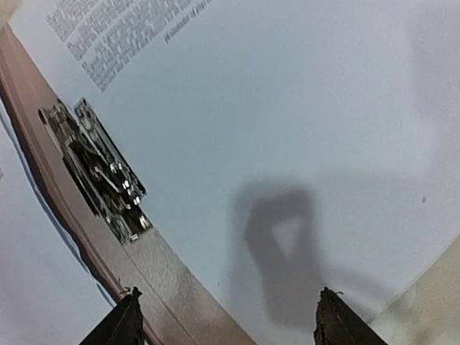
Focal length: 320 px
Query: How far into the scene is the folder @ column 159, row 273, counting from the camera in millimetres? Use a full sentence.
Result: The camera is separated from the folder @ column 159, row 273 by 157 millimeters.
Query: To get my fingers lined up with the folder @ column 159, row 273, which way and how far do I move sideways in millimetres? Use a full sentence.
Result: Measured sideways from the fingers, the position of the folder @ column 159, row 273 is 36 millimeters to the left.
